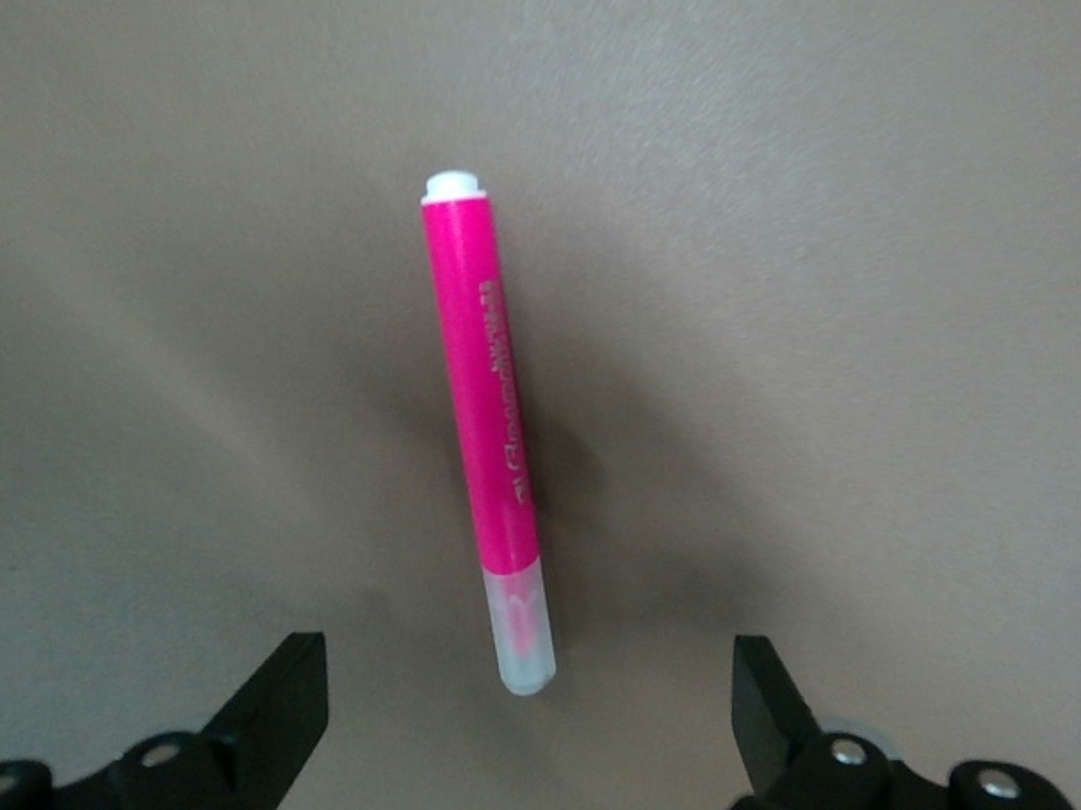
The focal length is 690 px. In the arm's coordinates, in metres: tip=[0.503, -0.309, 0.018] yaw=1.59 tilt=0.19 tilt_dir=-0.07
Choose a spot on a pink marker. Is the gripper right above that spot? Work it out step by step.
Pink marker: at (456, 209)
Where the gripper would land: (537, 607)
Offset right in the image ≈ -0.013 m
Offset up in the image ≈ 0.102 m
Image right, in the arm's axes = (cos(yaw), sin(yaw)) = (cos(1.59), sin(1.59)) = (-0.019, 1.000)
Image up, in the arm's axes = (-sin(yaw), cos(yaw)) = (-1.000, -0.019)
Move = offset right · image right + offset up · image up = -0.013 · (-0.019, 1.000) + 0.102 · (-1.000, -0.019) = (-0.102, -0.015) m
Target = tip + move = (0.503, -0.309) + (-0.102, -0.015) = (0.401, -0.324) m
Length of the move = √((-0.102)² + (-0.015)²) = 0.103 m
Lined up (within 0.02 m)? 0.103 ≥ 0.02, so no
